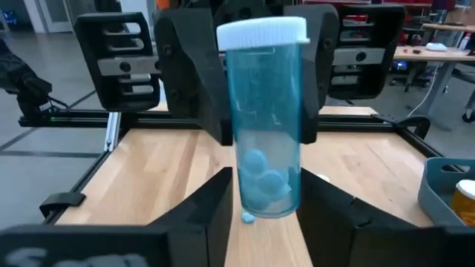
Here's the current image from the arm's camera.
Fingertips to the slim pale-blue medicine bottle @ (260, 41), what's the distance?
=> Close to 6.1 cm.
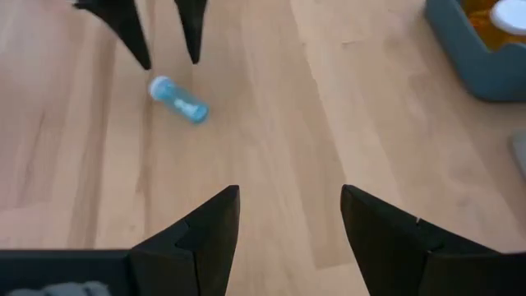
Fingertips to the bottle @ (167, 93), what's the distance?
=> Close to 22.1 cm.
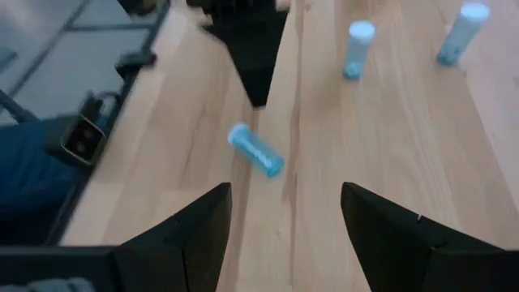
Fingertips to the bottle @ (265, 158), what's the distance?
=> Close to 15.1 cm.
